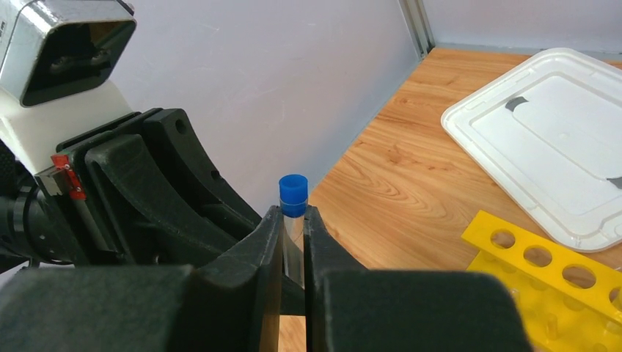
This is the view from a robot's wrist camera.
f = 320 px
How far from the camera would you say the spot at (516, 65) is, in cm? 54 centimeters
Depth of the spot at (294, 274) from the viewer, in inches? 6 inches
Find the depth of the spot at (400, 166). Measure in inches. 22 inches
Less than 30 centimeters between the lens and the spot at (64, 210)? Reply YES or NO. YES
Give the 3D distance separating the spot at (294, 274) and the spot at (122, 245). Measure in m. 0.08 meters
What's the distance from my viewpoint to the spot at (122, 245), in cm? 14 centimeters
